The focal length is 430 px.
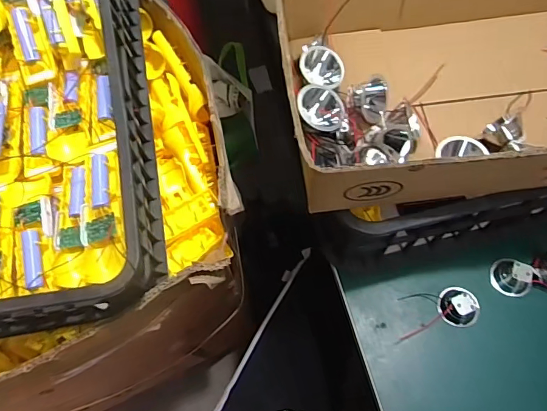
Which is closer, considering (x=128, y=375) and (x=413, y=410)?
(x=413, y=410)

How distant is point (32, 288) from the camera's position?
0.456 metres

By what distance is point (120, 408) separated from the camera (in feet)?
3.489

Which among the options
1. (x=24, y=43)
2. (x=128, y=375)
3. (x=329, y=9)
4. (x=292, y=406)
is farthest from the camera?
(x=128, y=375)

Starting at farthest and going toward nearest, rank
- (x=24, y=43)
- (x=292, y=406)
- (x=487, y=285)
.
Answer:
1. (x=292, y=406)
2. (x=24, y=43)
3. (x=487, y=285)

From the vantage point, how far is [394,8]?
17.52 inches

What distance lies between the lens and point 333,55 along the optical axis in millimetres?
406

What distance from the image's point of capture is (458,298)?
0.454 meters

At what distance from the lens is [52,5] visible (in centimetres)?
54.2

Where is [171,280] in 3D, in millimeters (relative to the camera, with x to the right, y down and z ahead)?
(-111, 81, 464)

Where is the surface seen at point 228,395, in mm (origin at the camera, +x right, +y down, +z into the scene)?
(-66, 276, 621)

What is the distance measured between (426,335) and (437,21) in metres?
0.348

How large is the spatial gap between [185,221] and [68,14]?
30.7cm

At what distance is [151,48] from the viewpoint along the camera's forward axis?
0.654m

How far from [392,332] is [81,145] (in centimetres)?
43.0

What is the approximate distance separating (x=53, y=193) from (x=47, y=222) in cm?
5.1

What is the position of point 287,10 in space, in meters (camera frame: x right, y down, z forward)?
(0.014, -0.194, 0.427)

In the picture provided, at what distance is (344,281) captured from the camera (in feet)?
1.608

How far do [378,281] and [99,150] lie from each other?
353 mm

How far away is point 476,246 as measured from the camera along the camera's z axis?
49.7 cm

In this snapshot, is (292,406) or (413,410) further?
(292,406)

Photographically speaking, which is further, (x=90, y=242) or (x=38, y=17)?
(x=38, y=17)

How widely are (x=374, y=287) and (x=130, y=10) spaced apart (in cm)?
52.3
